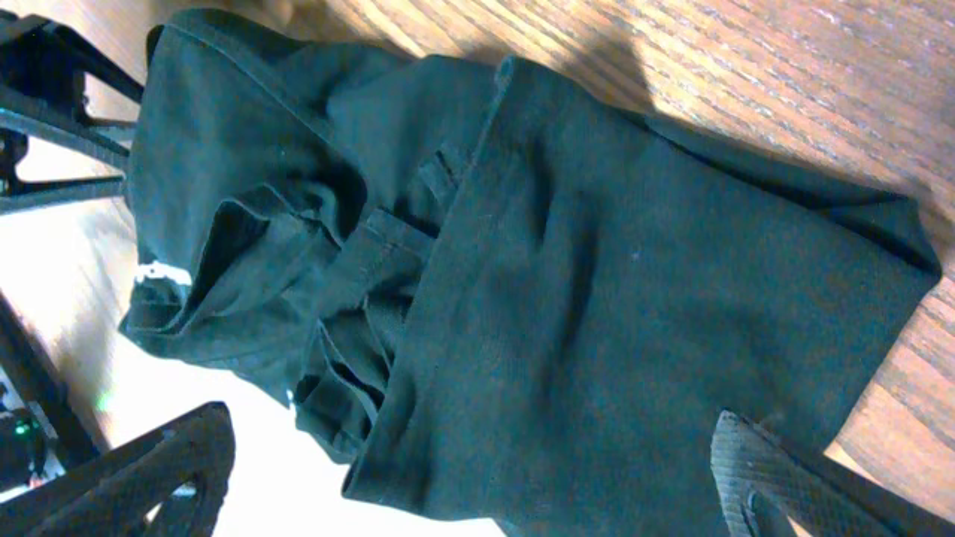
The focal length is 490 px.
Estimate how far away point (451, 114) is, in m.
0.221
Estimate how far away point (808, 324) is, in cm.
17.6
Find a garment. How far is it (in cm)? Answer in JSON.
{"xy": [564, 215], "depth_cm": 20.3}
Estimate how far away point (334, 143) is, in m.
0.240
